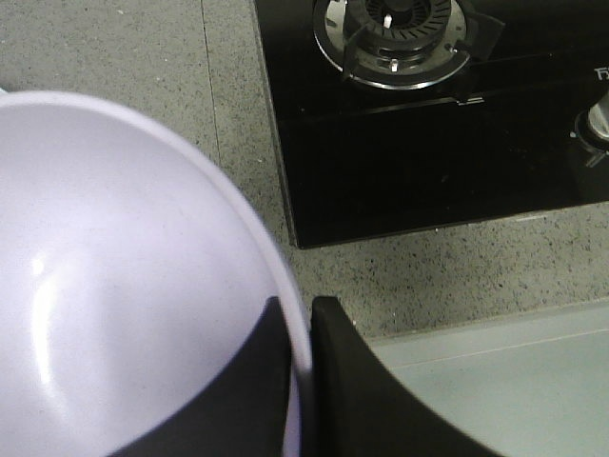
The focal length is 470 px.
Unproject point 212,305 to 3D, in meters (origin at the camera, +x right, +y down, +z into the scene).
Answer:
(-0.030, 0.029, 0.152)

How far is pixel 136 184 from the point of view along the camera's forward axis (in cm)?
13.7

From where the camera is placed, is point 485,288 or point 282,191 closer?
point 485,288

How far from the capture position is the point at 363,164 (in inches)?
17.32

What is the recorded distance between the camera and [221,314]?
0.15 m

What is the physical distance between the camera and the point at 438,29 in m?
0.47

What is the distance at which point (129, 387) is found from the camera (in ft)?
0.52

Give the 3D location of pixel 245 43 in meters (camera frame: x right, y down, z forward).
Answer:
(-0.065, -0.186, 0.515)

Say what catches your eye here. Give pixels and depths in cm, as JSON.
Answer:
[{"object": "bowl", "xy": [115, 287], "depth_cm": 16.2}, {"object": "gas hob", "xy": [428, 143], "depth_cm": 45.1}]

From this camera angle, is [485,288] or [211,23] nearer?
[485,288]

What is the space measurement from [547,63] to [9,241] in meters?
0.52

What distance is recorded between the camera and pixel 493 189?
42.8 centimetres

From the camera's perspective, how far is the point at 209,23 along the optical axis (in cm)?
53.0

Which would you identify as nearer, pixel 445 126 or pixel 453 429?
pixel 453 429

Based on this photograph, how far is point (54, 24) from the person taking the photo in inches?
20.98

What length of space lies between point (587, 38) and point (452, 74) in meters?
0.16

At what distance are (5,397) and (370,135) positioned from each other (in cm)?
36.6

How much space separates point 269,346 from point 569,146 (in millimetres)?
450
